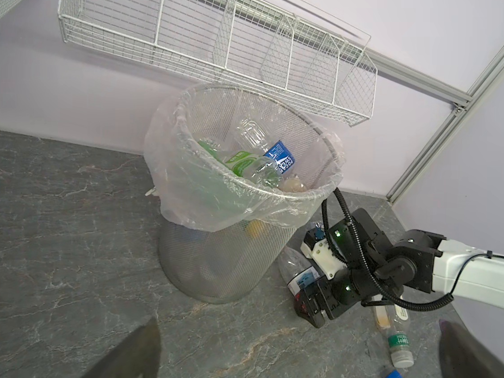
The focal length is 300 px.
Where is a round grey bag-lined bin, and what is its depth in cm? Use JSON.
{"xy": [207, 204], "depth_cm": 36.6}
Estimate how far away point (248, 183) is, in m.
0.359
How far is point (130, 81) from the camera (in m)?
0.631
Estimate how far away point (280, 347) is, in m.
0.526
